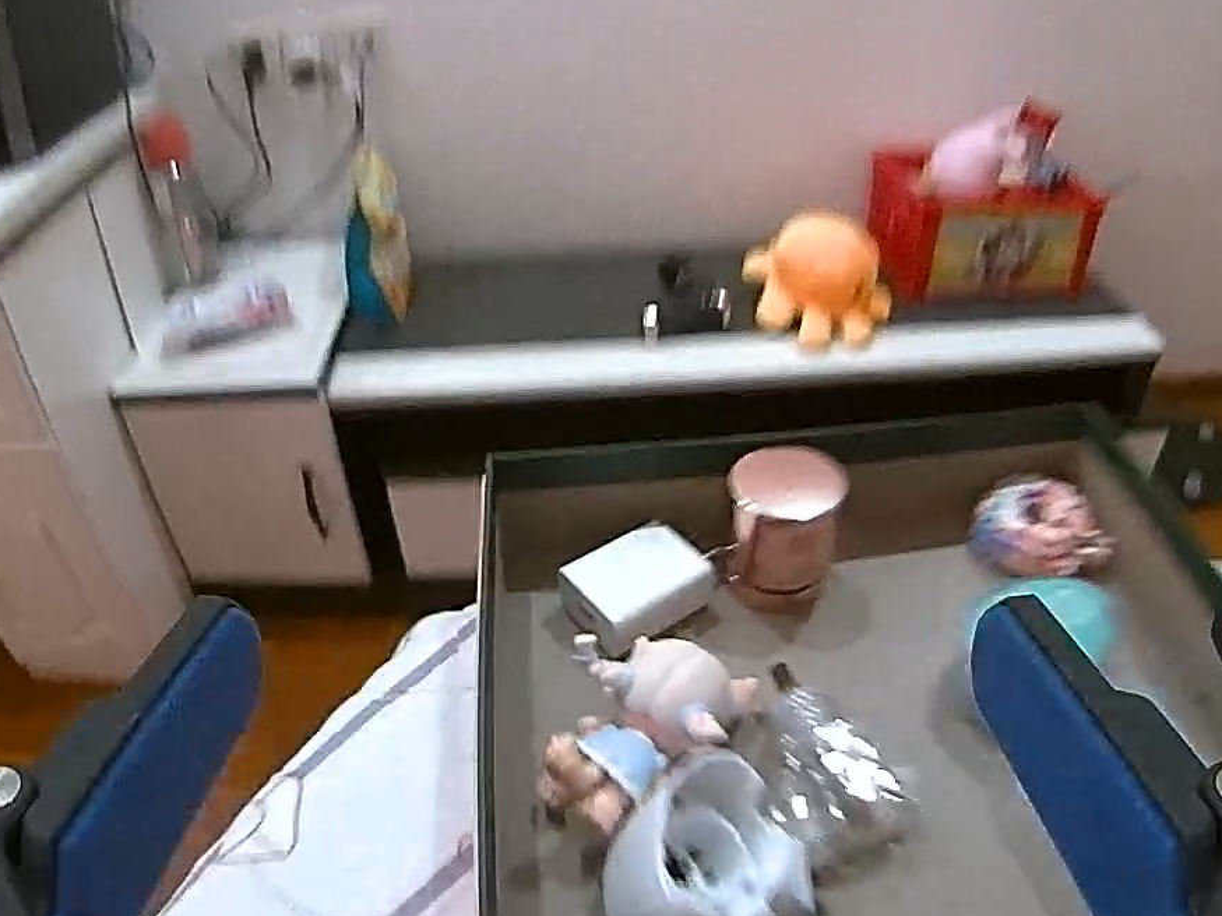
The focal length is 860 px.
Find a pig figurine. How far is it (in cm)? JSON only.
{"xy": [652, 701], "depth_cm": 26.3}
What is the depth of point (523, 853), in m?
0.243
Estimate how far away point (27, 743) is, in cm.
95.6
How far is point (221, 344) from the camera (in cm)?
105.4
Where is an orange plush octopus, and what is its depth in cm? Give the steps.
Position in the image: (819, 271)
Edges: (796, 214), (833, 346)
Size in the image = √((833 − 796)² + (346 − 214)²) = 137 px
Real size ≈ 17.8 cm
Depth = focal length × real size ÷ size in the image = 860 × 17.8 ÷ 137 = 111.7 cm
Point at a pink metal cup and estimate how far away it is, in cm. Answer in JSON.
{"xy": [786, 522], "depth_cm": 31.5}
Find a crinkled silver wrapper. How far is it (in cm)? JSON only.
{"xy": [831, 772], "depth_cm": 25.6}
